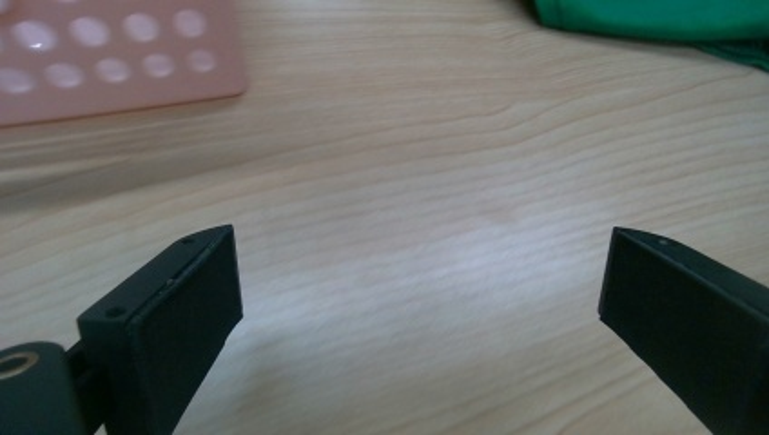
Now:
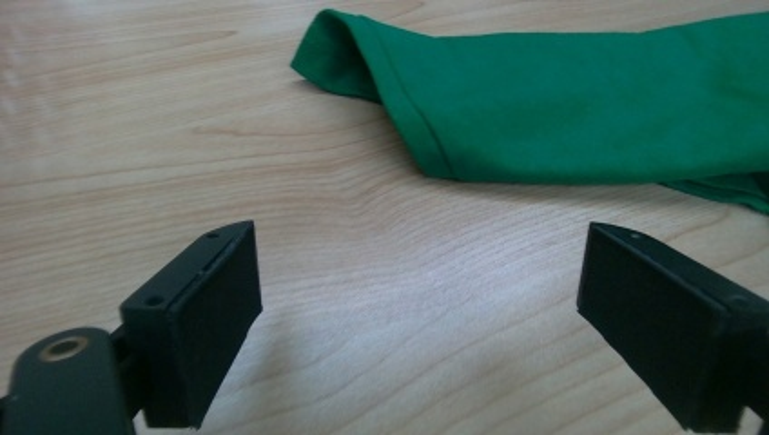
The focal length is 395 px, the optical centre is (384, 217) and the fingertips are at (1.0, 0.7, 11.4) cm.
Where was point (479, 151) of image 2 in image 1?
[581, 3]
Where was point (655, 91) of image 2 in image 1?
out of view
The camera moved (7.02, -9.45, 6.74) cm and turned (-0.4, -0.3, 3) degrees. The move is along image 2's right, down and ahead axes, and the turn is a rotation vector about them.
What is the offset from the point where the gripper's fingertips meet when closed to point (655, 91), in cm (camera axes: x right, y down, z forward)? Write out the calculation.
Same point in image 1: out of view, so can't triangulate
Depth ≈ 17.1 cm
Right of the camera ≈ 11.9 cm
Down from the camera ≈ -5.5 cm
Offset = (right, down, depth) - fingertips = (11.9, -5.5, 17.1) - (1.0, 0.7, 11.4) = (10.9, -6.2, 5.7) cm
If I closed now, would that point be between the fingertips? no
